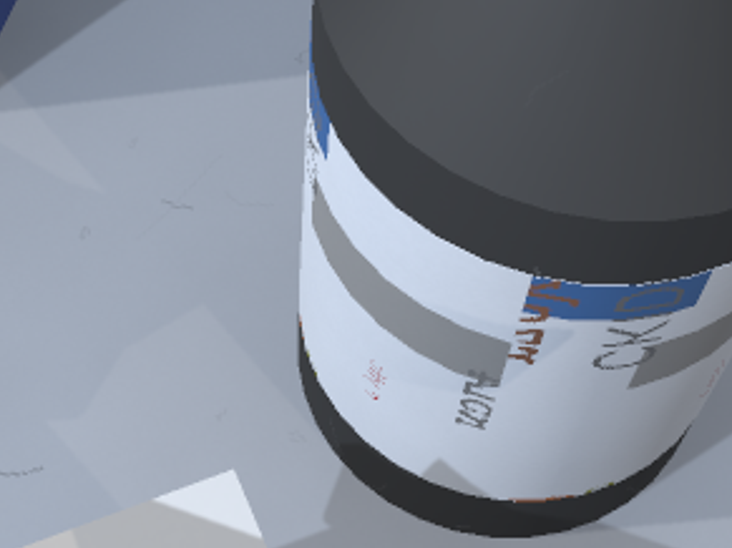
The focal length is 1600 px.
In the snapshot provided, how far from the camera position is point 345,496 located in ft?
0.775

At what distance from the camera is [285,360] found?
247 millimetres

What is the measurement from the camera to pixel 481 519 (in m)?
0.229

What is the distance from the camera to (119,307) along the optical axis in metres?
0.250

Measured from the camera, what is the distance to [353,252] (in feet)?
0.617

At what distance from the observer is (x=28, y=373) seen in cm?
24.3

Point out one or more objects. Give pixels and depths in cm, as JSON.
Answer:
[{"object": "bottle", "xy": [577, 101], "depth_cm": 15.2}]

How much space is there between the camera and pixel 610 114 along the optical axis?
6.00 inches
